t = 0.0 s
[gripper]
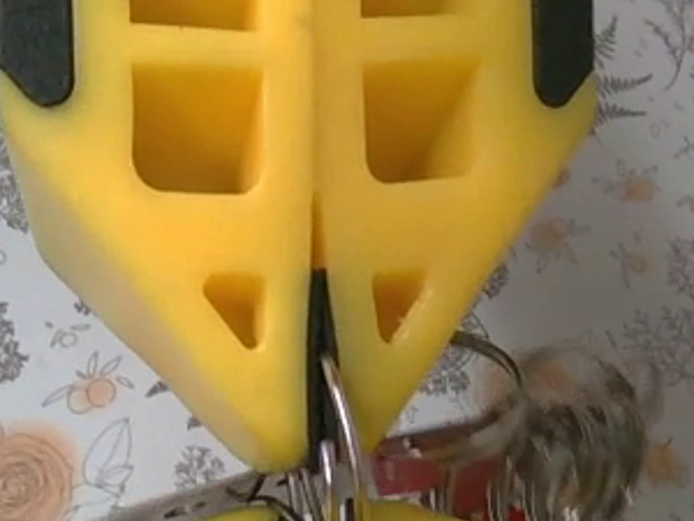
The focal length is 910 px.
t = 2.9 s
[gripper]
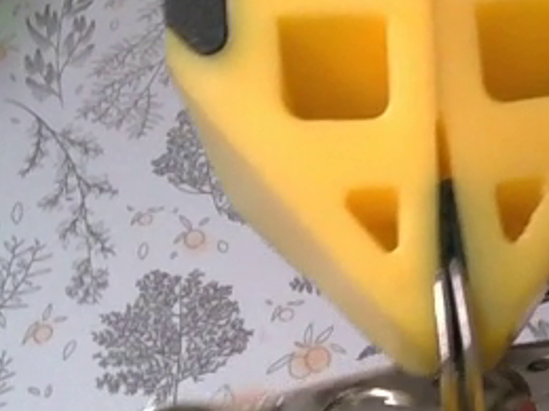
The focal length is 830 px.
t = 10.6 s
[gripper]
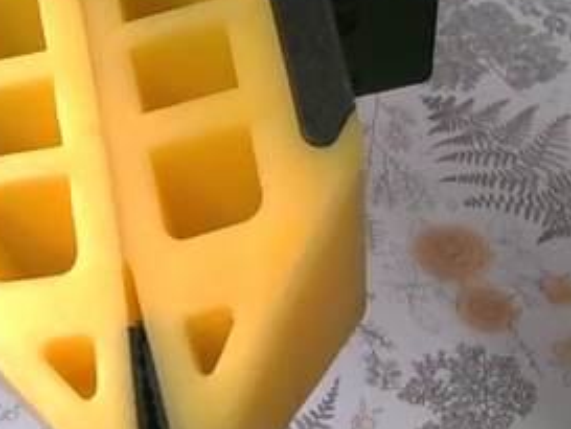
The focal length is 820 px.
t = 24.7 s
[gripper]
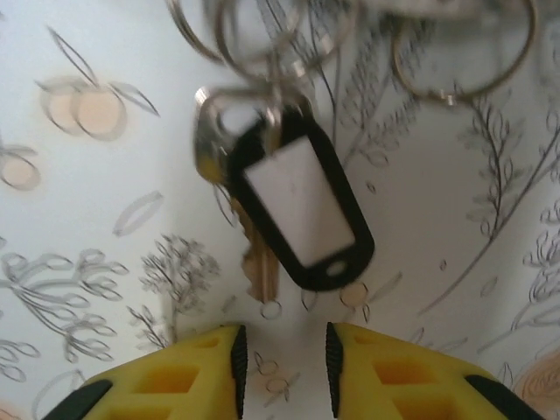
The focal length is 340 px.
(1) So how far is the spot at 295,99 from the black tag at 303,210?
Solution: 1.0 inches
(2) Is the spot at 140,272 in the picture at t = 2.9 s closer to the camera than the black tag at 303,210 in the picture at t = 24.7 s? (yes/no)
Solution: no
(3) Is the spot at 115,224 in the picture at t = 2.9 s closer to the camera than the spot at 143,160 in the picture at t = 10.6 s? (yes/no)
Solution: no
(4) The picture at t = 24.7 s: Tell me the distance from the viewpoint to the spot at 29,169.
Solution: 2.6 inches
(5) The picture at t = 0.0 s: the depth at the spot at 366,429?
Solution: 3.1 inches
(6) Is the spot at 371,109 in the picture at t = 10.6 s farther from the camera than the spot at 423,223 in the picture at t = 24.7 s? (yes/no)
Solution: yes
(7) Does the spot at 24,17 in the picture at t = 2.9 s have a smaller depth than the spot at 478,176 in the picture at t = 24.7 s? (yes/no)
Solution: no
